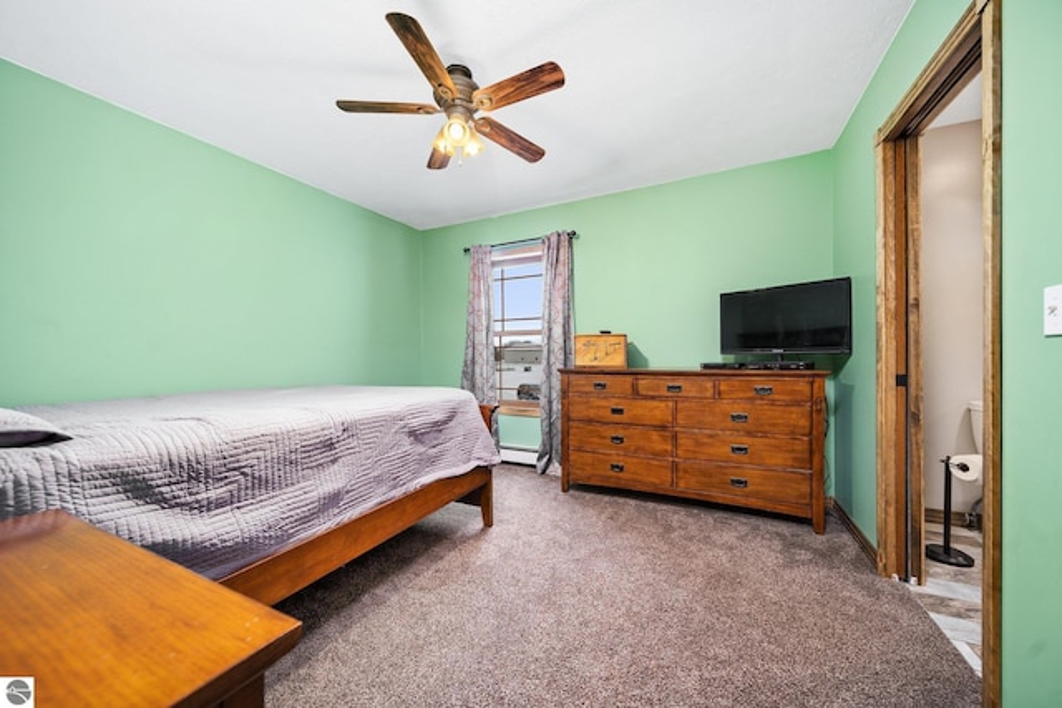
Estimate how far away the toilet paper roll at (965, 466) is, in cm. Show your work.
Endpoints: (949, 468), (982, 468)
Physical size ≈ 16.5 cm
Size in the image = 982 − 949 = 33 px
Focal length ≈ 400 px
Distance from the camera = focal length × physical size / size in the image = 400 × 16.5 / 33 = 200.0 cm
